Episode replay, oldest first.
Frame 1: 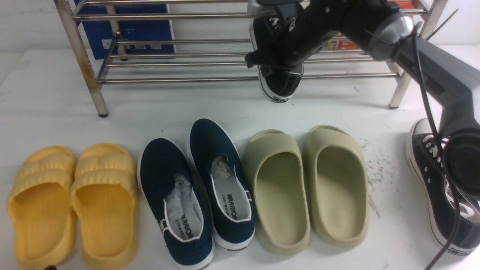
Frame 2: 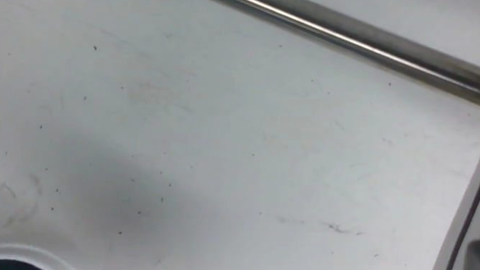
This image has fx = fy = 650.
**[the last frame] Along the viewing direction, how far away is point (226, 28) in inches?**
About 11.0 in.

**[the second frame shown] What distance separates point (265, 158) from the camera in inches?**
About 10.4 in.

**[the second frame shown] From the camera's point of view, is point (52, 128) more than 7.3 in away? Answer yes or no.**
Yes.

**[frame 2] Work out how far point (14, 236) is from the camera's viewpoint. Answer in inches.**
About 10.8 in.

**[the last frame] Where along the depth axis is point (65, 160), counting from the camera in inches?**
About 11.1 in.

